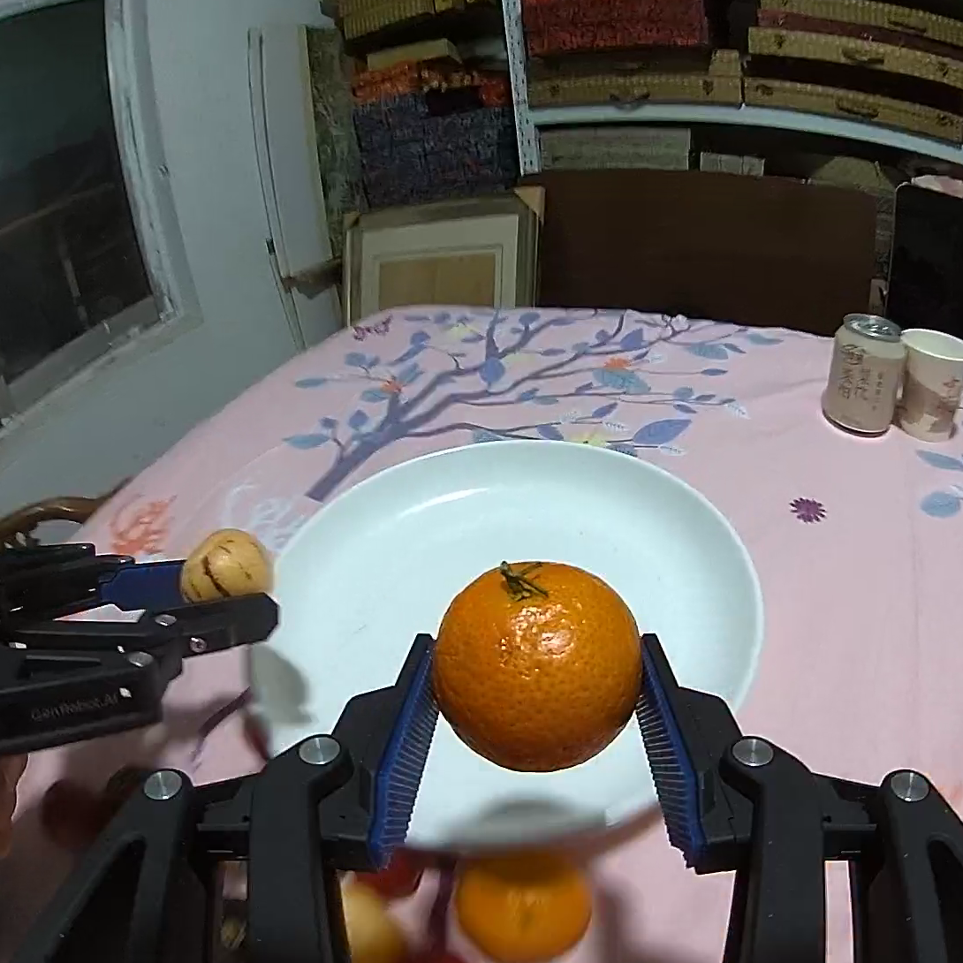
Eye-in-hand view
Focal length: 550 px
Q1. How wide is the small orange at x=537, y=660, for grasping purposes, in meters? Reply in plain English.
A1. Around 0.041 m, I'd say.

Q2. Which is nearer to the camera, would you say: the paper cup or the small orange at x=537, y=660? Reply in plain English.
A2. The small orange is closest.

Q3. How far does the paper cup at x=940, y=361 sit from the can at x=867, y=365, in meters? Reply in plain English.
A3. Roughly 0.068 m.

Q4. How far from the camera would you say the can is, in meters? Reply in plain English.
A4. Looks like 0.366 m.

